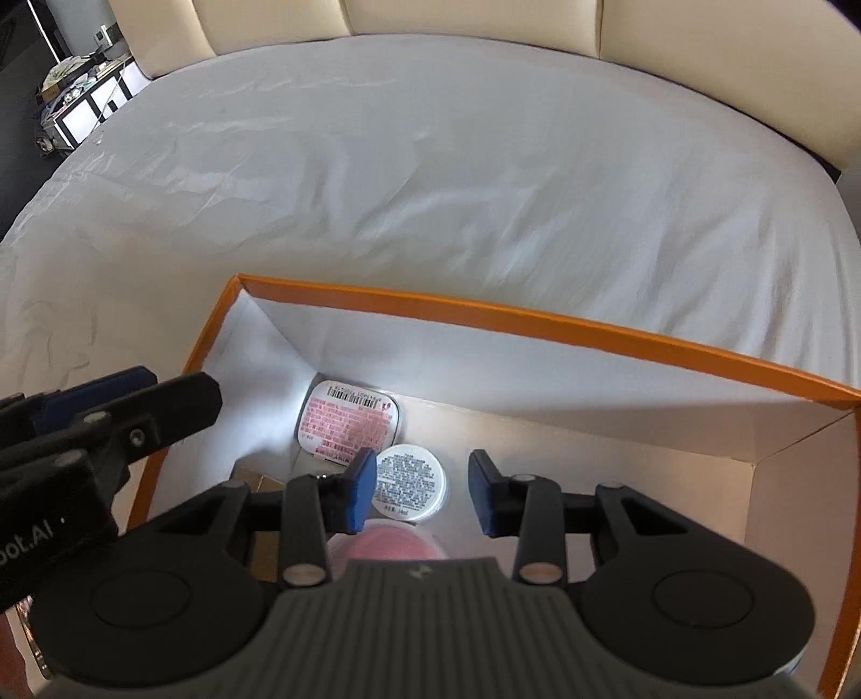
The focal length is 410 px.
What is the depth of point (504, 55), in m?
0.426
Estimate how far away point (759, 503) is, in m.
0.160
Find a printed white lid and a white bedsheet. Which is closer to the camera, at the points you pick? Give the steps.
Printed white lid: pixel (345, 418), depth ≈ 21.4 cm
White bedsheet: pixel (471, 168), depth ≈ 31.2 cm
Comparison: 21.4 < 31.2
Closer: printed white lid
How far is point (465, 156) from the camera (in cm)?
32.1
